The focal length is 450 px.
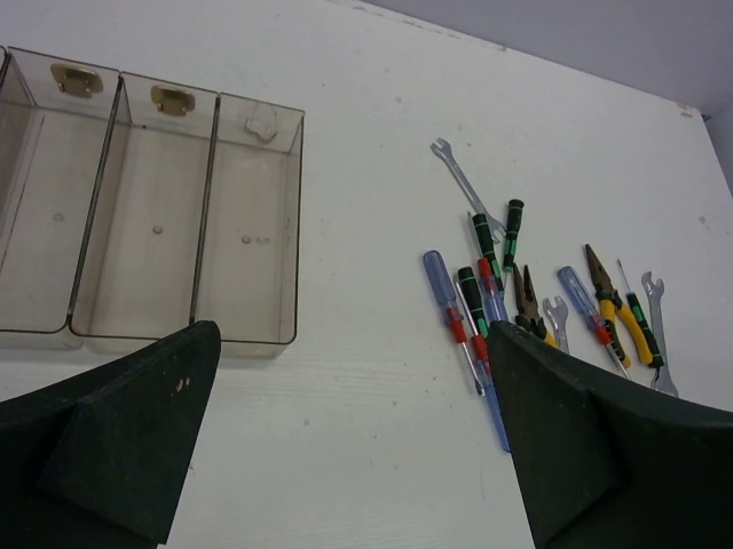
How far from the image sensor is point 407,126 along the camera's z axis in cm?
54.0

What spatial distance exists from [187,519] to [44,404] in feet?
1.004

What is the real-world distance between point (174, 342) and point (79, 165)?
35.5 centimetres

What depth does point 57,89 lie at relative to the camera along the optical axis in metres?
0.379

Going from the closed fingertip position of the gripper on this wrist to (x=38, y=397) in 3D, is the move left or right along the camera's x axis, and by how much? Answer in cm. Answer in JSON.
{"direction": "left", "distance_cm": 5.7}

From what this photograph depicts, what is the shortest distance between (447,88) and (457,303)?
30.0 cm

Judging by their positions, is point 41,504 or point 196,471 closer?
point 41,504

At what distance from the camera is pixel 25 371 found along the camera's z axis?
1.073 ft

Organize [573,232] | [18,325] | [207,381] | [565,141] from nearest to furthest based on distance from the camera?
1. [207,381]
2. [18,325]
3. [573,232]
4. [565,141]

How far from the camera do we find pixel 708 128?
2.763ft

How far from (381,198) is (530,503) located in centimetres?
40.7

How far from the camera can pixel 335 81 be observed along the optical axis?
1.719 feet

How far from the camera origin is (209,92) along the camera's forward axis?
1.271 feet

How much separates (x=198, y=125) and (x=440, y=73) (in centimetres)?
33.4

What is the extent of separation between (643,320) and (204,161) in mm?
541

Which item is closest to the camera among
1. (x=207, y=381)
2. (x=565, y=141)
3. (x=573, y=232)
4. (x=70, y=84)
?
(x=207, y=381)

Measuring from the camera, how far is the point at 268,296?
0.408 meters

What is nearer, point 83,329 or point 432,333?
point 83,329

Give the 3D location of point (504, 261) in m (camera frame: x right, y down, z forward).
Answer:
(0.155, -0.023, 0.515)

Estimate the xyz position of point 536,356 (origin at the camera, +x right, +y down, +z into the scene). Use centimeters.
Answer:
(4.0, 1.8, 10.8)

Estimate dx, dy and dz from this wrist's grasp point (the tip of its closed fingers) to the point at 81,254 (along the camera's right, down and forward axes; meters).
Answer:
(-0.197, -0.035, 0.163)

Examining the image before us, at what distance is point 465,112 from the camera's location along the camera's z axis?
584mm

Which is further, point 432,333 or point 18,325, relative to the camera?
point 432,333

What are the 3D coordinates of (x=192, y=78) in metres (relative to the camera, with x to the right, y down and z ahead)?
(-0.183, -0.210, 0.459)

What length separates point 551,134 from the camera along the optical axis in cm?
63.2

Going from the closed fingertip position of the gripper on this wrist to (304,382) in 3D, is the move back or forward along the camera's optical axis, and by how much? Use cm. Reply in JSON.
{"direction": "forward", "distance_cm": 24.5}

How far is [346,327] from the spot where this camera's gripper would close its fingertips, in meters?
0.278
